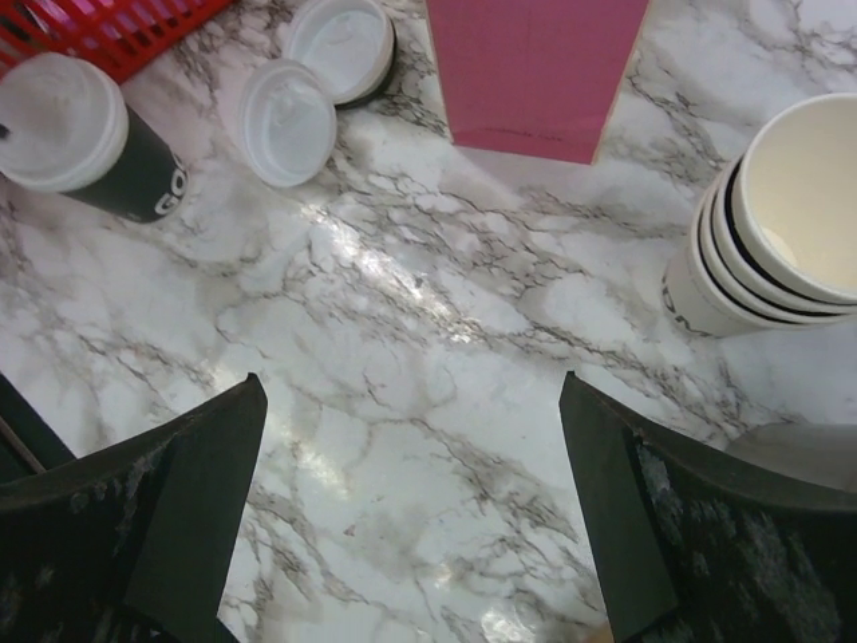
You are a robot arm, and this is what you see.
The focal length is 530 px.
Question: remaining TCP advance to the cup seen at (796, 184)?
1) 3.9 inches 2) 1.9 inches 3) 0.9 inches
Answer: 1)

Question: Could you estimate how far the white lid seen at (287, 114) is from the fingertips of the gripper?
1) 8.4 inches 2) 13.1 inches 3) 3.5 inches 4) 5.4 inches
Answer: 2)

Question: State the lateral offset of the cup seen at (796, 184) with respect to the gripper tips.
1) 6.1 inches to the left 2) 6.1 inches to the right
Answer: 2)

